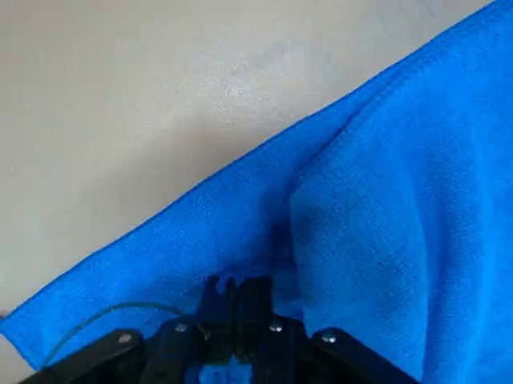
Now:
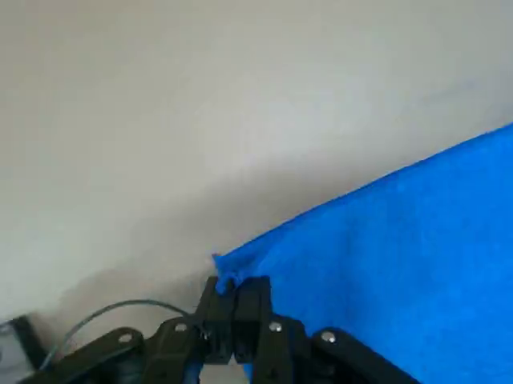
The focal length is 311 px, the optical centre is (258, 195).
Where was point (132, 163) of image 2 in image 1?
out of view
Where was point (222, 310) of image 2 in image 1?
on the gripper
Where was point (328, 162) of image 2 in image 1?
[121, 171]
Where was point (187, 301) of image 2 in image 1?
out of view
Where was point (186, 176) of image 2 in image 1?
out of view
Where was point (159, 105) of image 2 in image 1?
out of view
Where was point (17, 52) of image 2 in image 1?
out of view
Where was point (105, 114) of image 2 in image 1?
out of view
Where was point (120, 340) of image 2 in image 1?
on the gripper
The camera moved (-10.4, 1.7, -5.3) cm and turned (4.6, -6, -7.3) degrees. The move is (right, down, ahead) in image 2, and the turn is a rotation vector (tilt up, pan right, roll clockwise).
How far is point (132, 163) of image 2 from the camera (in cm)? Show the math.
Same point in image 1: out of view, so can't triangulate
Estimated depth ~ 23.9 cm
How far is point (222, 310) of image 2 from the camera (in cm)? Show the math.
Same point in image 1: it moves with the camera, so can't triangulate
Estimated depth ~ 11.7 cm
